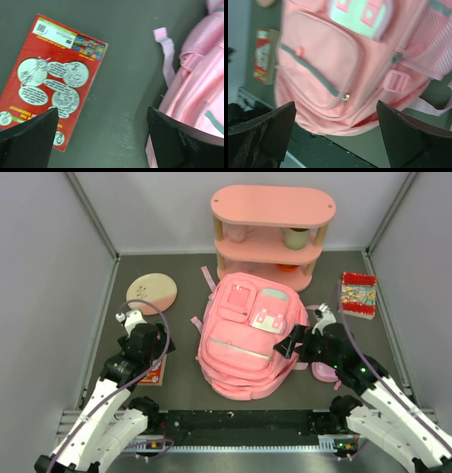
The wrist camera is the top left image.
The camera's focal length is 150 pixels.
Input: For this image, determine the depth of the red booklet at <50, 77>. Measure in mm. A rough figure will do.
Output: 254
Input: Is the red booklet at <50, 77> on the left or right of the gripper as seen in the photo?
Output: left
